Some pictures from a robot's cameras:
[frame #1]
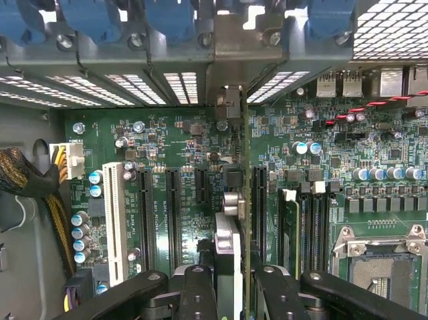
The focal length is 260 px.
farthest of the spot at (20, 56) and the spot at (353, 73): The spot at (353, 73)
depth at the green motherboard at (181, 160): 7.4 in
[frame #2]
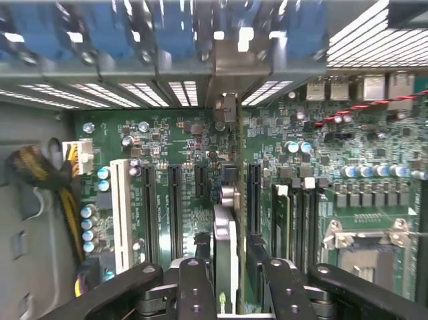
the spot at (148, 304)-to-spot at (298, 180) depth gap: 4.0 in
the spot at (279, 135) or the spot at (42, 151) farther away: The spot at (279, 135)
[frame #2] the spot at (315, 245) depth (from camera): 8.4 in
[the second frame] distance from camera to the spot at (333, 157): 8.2 in
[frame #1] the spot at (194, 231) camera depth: 7.6 in
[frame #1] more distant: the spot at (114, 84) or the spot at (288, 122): The spot at (288, 122)
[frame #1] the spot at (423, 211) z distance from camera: 7.8 in
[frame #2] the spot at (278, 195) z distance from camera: 7.6 in
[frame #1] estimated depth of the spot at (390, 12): 3.7 in
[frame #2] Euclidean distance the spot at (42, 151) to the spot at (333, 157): 8.3 in
